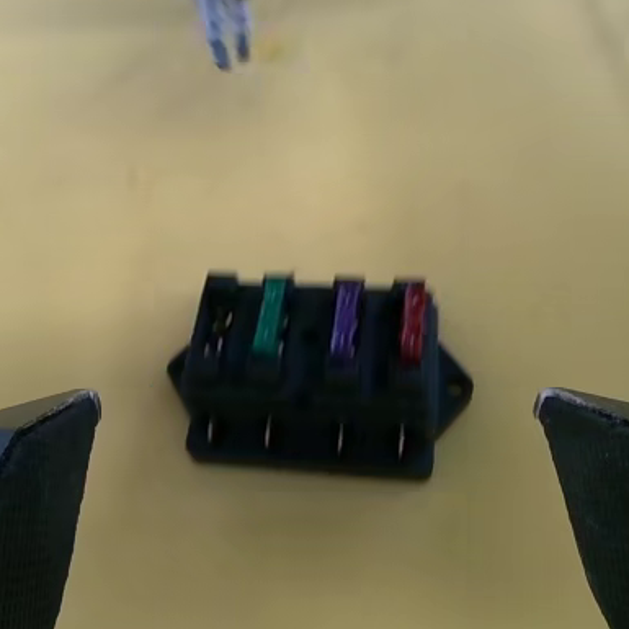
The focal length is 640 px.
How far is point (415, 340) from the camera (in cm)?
14.9
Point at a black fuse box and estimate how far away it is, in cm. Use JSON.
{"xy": [296, 376], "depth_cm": 15.6}
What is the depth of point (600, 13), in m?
0.25
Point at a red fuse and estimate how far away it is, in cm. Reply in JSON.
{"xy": [412, 327], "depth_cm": 15.1}
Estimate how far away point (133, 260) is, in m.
0.21
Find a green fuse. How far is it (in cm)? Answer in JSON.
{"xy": [270, 316], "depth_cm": 15.8}
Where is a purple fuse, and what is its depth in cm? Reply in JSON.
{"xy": [347, 291], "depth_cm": 15.9}
